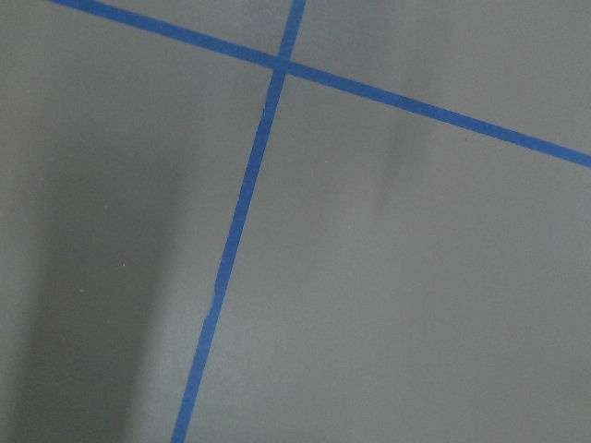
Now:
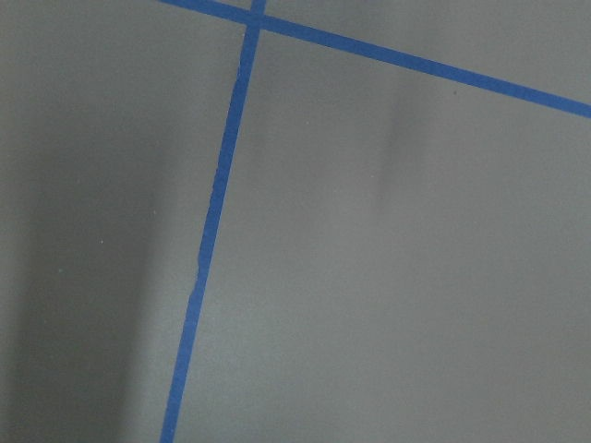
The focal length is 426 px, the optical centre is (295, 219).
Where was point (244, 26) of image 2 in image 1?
[271, 70]
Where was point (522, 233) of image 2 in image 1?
[523, 276]
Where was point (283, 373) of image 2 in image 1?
[289, 400]
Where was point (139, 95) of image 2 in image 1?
[170, 129]
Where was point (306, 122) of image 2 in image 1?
[323, 161]
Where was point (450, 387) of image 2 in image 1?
[449, 421]
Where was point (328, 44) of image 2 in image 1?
[348, 90]
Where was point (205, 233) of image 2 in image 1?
[223, 260]
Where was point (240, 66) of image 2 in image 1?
[265, 107]
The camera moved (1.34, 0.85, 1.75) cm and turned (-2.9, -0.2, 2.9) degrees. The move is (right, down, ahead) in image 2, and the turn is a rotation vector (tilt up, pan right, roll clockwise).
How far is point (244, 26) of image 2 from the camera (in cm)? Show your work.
Same point in image 1: (271, 70)
Lens distortion: small
Corrected for the turn = (271, 70) rotated by (2.9, 0.2, -2.9) degrees = (264, 47)
Disparity in y = 47 - 26 = 21 px
Pixels from centre = 47 - 219 = -172 px
Depth = (focal length × move down - pixels from centre × move ahead) / disparity = (426 × 0.85 - (-172) × 1.75) / 21 = (362.1 - (-301)) / 21 = 663.1 / 21 = 31.6 cm
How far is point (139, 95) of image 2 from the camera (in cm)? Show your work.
Same point in image 1: (170, 129)
Lens distortion: small
Corrected for the turn = (170, 129) rotated by (2.9, 0.2, -2.9) degrees = (165, 113)
Disparity in x = 165 - 139 = 26 px
Pixels from centre = 165 - 295 = -130 px
Depth = (focal length × move right - pixels from centre × move ahead) / disparity = (426 × 1.34 - (-130) × 1.75) / 26 = (570.84 - (-227.5)) / 26 = 798.34 / 26 = 30.7 cm
